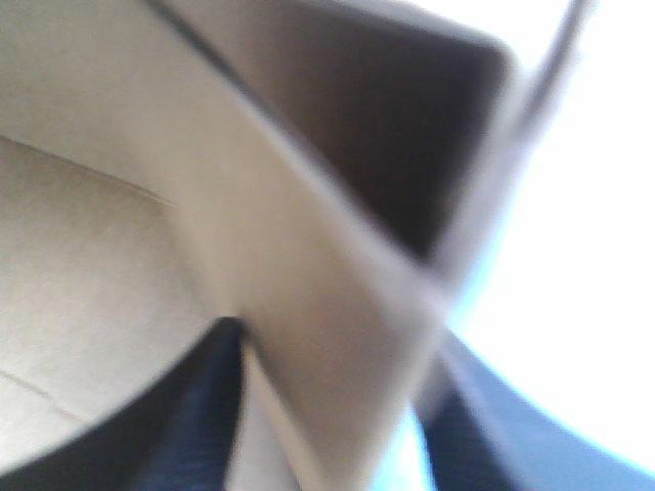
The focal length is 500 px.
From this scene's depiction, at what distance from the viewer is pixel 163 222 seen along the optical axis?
0.793ft

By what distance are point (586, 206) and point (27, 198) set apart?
0.273m

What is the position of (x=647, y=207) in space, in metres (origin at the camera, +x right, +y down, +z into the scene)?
(0.159, -0.007, 0.252)

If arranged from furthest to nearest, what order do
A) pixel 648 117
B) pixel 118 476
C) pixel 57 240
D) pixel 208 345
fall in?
1. pixel 648 117
2. pixel 57 240
3. pixel 208 345
4. pixel 118 476

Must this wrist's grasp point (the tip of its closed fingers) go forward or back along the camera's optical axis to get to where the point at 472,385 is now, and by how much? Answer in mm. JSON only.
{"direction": "back", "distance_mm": 34}

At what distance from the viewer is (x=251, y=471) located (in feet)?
0.622

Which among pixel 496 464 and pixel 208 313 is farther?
pixel 208 313

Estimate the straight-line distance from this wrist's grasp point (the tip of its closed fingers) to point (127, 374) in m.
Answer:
0.121

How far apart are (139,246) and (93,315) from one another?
36 mm

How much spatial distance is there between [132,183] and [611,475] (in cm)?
23.4

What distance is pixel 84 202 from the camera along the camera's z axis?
24.6 centimetres

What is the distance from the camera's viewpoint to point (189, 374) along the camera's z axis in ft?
0.296

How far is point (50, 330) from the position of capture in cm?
21.5

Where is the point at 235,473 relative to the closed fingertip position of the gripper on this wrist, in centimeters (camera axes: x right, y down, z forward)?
(-3.5, 6.1, 6.7)

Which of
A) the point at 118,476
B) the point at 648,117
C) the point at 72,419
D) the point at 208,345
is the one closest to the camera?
the point at 118,476

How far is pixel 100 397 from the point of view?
0.662 ft

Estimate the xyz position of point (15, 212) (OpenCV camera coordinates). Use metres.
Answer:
(-0.148, -0.005, 0.243)

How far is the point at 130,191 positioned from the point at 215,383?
182 mm

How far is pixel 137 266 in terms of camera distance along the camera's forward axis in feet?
0.755

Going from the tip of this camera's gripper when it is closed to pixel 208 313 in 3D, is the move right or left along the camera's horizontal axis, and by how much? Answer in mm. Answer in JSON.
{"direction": "left", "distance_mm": 52}

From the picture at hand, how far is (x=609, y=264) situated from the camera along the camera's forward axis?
0.236 meters

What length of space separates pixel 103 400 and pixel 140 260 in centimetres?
6.1

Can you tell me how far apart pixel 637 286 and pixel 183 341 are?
0.202 meters

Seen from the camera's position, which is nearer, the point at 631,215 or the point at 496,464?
the point at 496,464

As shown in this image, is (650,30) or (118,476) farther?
(650,30)

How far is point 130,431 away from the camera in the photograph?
0.238ft

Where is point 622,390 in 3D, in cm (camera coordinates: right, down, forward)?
(12.0, 6.8, 20.7)
